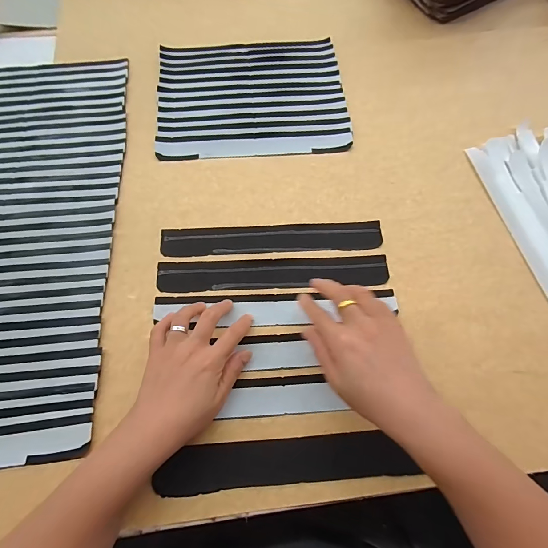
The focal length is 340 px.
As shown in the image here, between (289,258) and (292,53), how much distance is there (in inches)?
13.38

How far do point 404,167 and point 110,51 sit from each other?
1.504 feet

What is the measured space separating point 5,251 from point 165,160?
0.214 metres

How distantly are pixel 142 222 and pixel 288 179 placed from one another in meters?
0.188

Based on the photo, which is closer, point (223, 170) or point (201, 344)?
point (201, 344)

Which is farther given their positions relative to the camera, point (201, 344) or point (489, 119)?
point (489, 119)

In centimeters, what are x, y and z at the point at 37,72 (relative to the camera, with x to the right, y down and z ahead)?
(-34.1, -28.9, 49.2)

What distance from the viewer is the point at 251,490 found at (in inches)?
12.09

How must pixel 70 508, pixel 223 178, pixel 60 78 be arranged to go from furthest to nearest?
pixel 60 78
pixel 223 178
pixel 70 508

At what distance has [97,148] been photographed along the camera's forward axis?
45.1 centimetres

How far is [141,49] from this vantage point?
1.647 feet

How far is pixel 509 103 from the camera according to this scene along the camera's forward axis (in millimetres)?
491

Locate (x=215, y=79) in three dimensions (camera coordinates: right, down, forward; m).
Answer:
(-0.086, -0.283, 0.497)

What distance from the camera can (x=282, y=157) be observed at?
451 mm

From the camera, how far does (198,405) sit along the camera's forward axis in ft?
0.941

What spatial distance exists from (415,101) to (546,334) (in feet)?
1.141

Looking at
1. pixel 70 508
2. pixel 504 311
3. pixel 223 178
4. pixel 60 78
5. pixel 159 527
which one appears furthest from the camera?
pixel 60 78

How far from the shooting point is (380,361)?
26.9 cm

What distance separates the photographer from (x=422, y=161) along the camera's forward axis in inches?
17.74

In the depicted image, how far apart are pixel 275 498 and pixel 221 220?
11.58 inches

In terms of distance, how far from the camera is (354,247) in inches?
16.04

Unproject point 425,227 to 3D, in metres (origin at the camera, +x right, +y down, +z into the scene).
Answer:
(0.183, -0.056, 0.415)

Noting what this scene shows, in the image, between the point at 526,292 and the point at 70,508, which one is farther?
the point at 526,292
